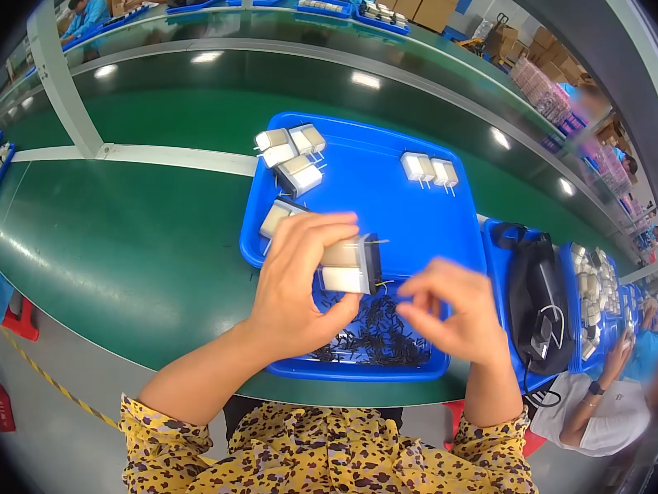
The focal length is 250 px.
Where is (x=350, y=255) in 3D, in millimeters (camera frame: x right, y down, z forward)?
(17, 7, 196)

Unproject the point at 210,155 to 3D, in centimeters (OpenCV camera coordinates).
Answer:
(-18.9, -14.4, 35.1)

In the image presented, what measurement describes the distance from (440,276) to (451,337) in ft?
0.186

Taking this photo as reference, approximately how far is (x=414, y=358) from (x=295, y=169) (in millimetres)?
293

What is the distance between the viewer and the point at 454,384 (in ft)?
0.961

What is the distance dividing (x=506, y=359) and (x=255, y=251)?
296mm

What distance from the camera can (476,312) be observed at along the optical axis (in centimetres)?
17.2

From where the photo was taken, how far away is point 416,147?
38.8 centimetres

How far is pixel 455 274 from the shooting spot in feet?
0.614

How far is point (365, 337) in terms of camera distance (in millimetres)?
304

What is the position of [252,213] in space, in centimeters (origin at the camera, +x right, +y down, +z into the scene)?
(-8.7, -3.9, 27.8)

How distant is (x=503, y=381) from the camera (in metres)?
0.200

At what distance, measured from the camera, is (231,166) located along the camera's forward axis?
0.351 metres

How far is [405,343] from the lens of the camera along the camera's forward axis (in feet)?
1.017

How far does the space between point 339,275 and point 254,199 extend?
144 millimetres

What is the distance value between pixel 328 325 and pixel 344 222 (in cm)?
8.4

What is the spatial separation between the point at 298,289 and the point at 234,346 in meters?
0.086

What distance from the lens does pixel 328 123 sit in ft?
1.188
